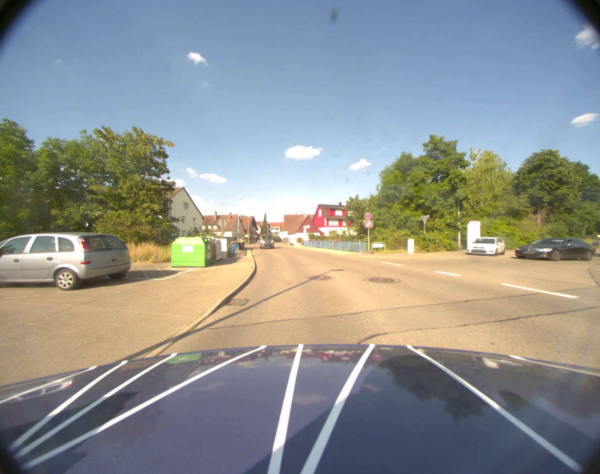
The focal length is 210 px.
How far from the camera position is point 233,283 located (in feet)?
24.4

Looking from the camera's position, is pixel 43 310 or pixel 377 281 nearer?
pixel 43 310

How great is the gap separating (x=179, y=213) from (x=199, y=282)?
36.1 m

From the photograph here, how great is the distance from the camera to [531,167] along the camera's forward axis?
44.3 m

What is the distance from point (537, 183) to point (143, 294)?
68291 mm

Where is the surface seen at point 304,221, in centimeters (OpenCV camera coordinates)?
(79, -435, 5171)

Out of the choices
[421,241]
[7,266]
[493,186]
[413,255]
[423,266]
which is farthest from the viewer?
[493,186]

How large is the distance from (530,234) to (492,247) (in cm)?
1356

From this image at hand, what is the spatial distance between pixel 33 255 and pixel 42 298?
4.08ft

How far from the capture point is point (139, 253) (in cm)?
1254

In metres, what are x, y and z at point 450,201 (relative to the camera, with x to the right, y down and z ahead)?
(15.32, -3.93, 21.66)

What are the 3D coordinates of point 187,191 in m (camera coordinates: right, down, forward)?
(-21.57, -8.99, 39.90)

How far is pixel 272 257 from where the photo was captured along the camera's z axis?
16808 mm

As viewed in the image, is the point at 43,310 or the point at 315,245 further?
the point at 315,245

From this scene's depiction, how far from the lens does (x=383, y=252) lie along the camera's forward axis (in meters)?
17.1

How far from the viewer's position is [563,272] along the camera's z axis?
9.11 meters

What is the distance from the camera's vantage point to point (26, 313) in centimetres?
455

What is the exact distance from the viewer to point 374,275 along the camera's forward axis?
8949mm

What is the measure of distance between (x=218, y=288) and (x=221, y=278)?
1582mm

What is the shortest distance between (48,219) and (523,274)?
31.6 m

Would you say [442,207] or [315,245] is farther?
[315,245]

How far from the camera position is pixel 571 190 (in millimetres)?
48799

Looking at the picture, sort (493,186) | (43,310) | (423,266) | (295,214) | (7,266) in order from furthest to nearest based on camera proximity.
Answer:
1. (295,214)
2. (493,186)
3. (423,266)
4. (7,266)
5. (43,310)
